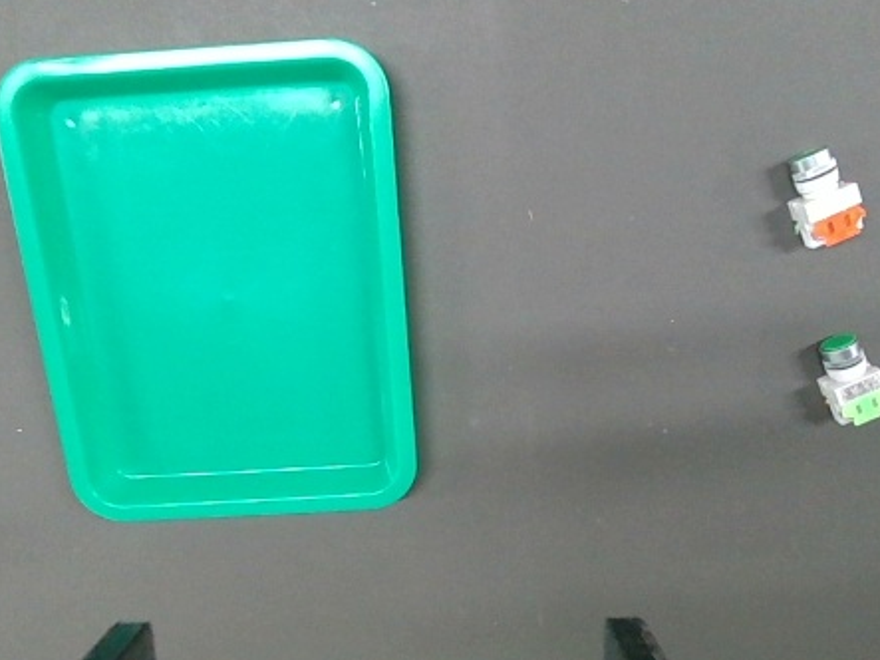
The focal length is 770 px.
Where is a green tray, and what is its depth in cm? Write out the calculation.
Pixel: (207, 197)
Endpoints: (188, 51), (221, 515)
Span in the image = sqrt((221 - 188)^2 + (515 - 51)^2) = 465 px
Physical span ≈ 33.0 cm
Distance from the camera = focal length * physical span / span in the image = 770 * 33.0 / 465 = 54.6 cm
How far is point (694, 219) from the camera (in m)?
0.549
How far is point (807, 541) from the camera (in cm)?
62.1
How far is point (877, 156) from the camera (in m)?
0.535
